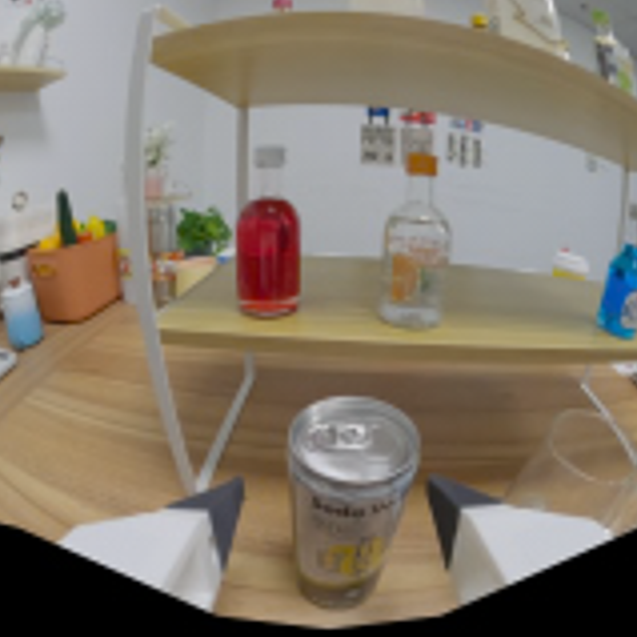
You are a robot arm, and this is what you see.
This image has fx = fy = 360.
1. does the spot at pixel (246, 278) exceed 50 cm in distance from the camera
No
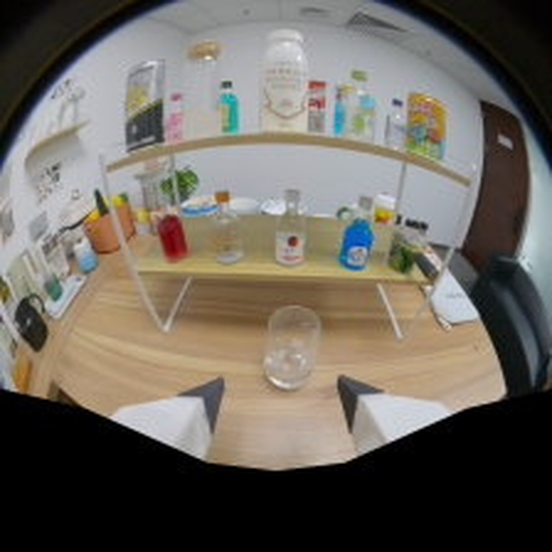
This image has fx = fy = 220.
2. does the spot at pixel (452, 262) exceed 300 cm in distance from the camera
No
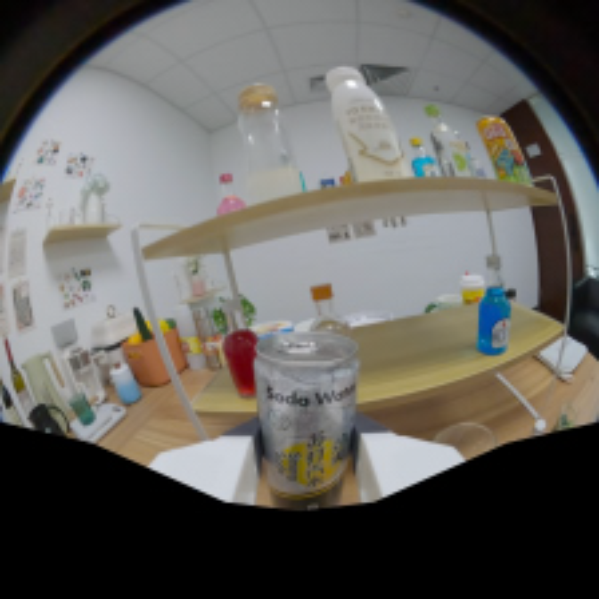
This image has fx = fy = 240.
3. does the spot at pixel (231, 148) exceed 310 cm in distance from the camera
No
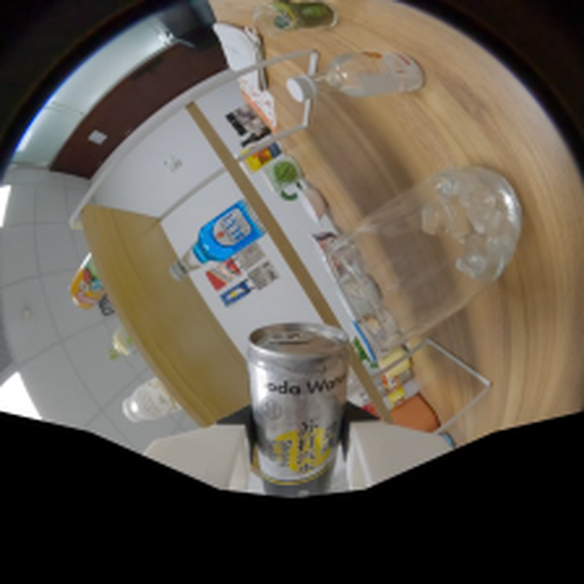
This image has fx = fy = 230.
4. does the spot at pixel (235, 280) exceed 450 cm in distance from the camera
No
